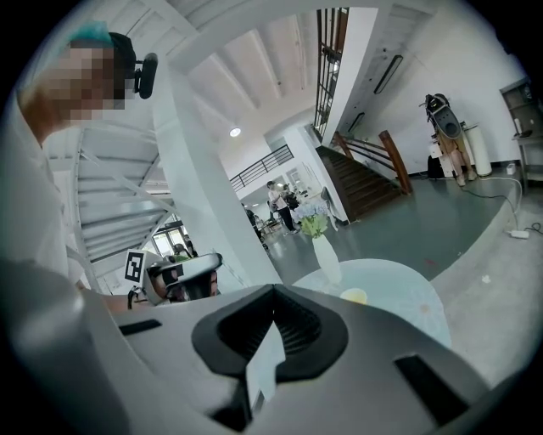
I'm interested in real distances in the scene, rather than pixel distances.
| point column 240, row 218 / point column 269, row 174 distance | 5.03 m |
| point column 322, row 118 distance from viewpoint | 3.70 m |
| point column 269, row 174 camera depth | 5.30 m |
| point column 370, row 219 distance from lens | 1.88 m |
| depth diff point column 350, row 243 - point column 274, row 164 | -3.63 m |
